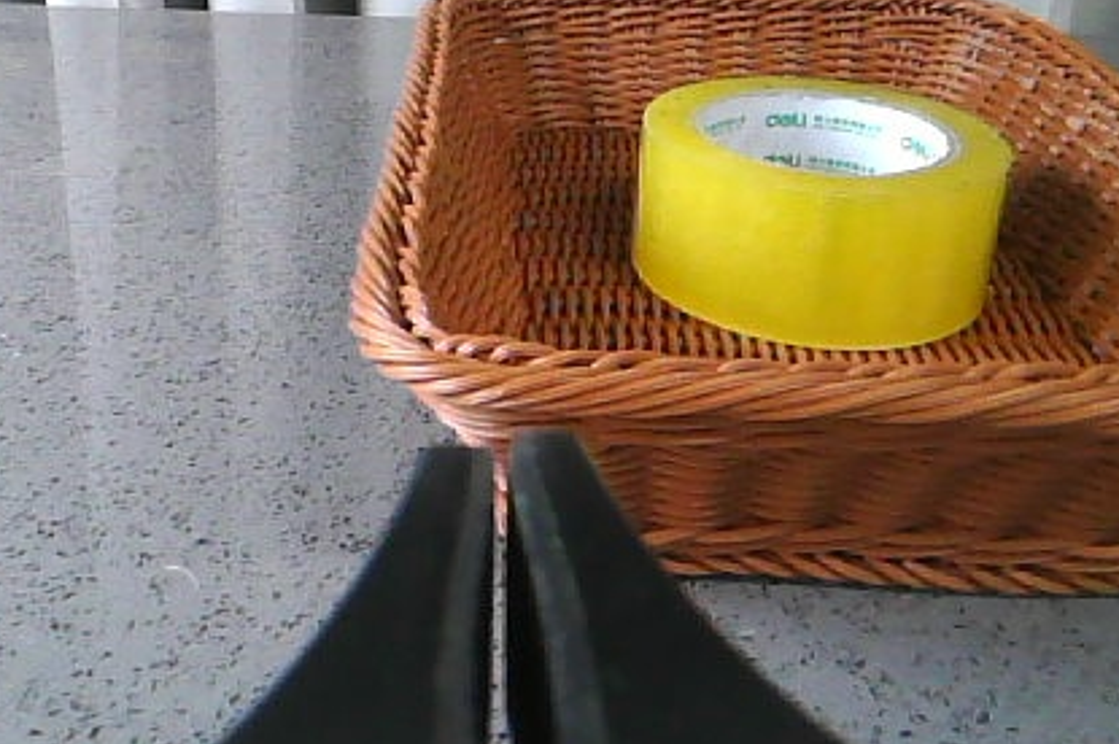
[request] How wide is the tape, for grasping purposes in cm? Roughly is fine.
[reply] 11
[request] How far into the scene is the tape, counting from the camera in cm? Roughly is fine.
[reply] 36
